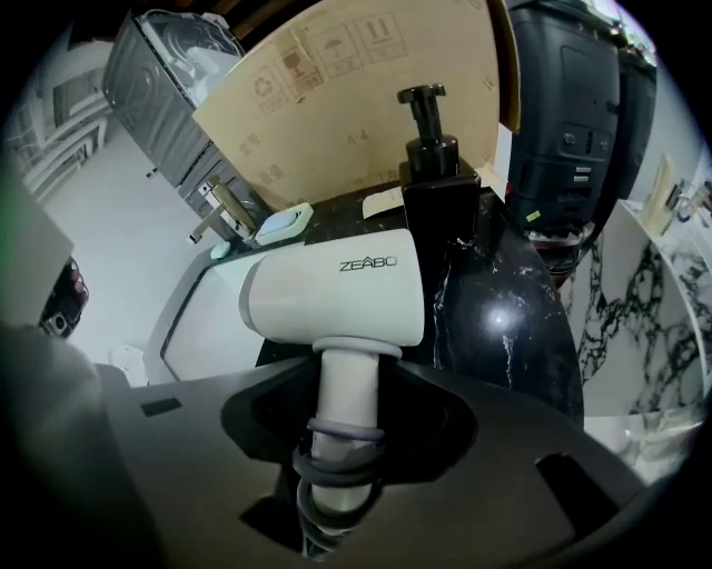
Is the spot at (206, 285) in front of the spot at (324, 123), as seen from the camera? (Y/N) N
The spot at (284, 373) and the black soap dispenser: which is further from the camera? The black soap dispenser
